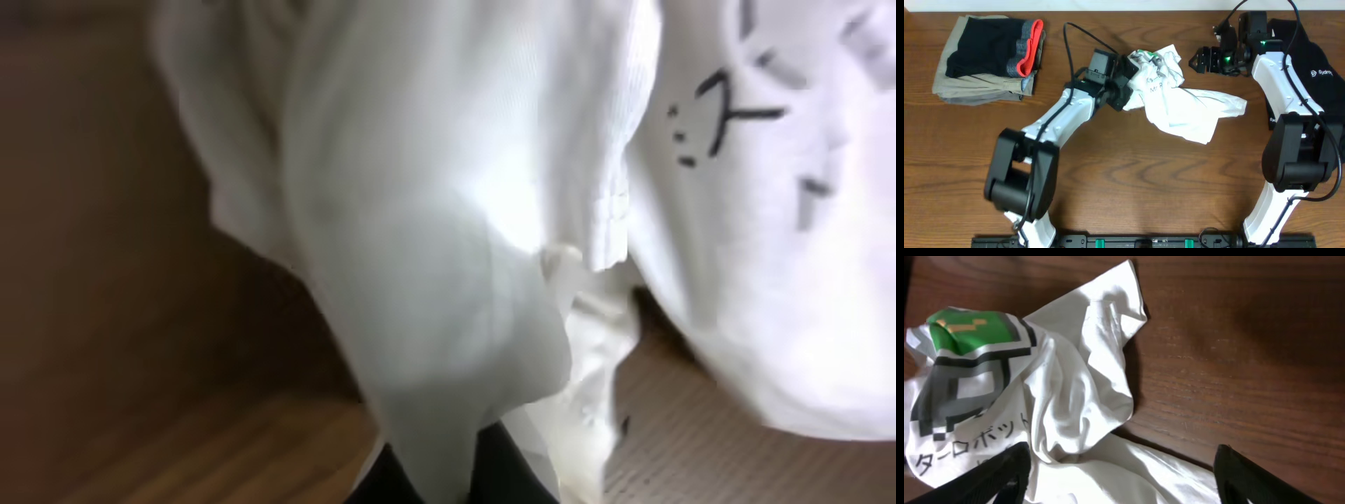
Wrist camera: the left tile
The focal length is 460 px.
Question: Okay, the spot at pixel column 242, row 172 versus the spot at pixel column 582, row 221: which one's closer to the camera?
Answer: The spot at pixel column 582, row 221

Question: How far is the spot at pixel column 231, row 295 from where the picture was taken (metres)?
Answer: About 0.174 m

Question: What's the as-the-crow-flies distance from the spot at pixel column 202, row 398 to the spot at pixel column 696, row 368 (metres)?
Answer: About 0.185 m

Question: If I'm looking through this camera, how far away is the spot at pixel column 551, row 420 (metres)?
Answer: About 0.152 m

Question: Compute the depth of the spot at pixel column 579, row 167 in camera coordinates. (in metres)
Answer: About 0.129 m

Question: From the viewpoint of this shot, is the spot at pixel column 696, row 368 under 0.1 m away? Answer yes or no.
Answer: No

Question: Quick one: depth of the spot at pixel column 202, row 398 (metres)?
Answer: About 0.167 m

